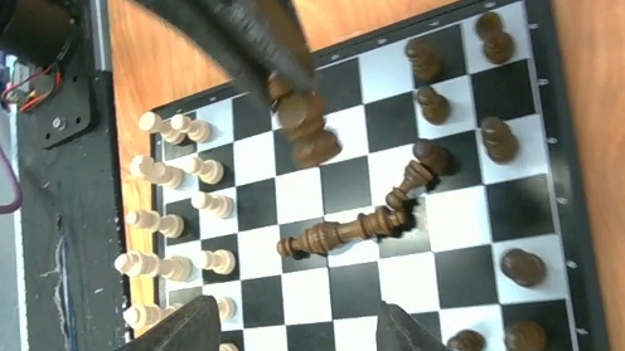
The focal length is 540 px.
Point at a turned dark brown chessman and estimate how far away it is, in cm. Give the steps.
Pixel: (521, 264)
Edge pixels: (501, 257), (543, 277)
Size in pixels = √((543 − 501)² + (277 − 257)²) = 47 px
Actual size ≈ 2.3 cm
Distance = focal length × actual size / size in pixels = 540 × 2.3 / 47 = 26.4 cm
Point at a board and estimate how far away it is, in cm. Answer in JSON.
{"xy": [498, 208], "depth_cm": 28.1}
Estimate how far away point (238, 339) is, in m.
0.348
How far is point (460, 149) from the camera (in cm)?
29.4
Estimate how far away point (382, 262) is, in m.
0.308
